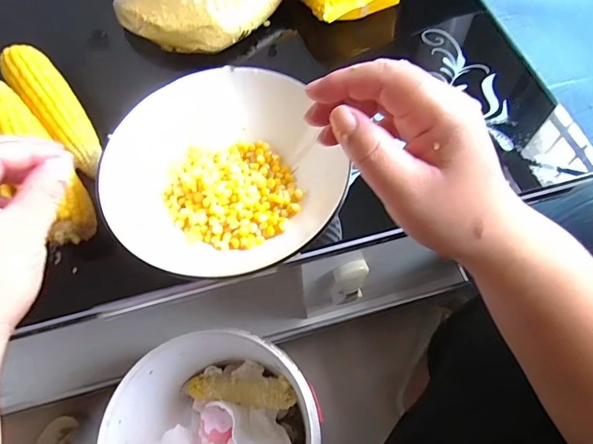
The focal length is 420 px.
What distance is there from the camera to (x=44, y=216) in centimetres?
21.8

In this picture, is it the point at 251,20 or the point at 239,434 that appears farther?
the point at 239,434

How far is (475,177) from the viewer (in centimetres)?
19.3

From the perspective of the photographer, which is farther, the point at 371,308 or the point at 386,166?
the point at 371,308

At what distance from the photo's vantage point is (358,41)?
1.709 feet

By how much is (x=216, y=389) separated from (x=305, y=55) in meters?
0.510

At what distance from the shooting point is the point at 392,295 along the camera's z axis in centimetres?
70.4

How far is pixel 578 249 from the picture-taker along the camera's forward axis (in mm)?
232

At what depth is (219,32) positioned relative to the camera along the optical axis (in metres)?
0.457

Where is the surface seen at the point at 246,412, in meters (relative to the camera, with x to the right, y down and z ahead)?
(-0.076, 0.290, 0.635)

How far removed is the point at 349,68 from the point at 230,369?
61.2cm

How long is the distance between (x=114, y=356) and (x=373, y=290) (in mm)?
499

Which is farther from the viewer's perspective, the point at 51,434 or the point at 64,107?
the point at 51,434

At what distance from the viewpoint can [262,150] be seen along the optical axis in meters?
0.380

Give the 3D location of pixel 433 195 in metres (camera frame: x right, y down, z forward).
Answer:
(0.063, -0.012, 0.192)

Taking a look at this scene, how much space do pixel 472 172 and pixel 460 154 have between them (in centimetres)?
1.1

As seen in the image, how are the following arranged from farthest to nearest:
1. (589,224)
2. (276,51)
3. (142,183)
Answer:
(276,51) > (589,224) > (142,183)

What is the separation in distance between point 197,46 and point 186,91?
12.6 centimetres

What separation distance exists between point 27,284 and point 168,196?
0.157 m

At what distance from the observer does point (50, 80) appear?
41.6 centimetres

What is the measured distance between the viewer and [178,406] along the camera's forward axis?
0.669 m

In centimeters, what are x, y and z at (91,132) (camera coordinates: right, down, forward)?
(-20.3, -8.9, 41.2)

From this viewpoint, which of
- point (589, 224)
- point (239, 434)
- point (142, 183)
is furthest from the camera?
point (239, 434)
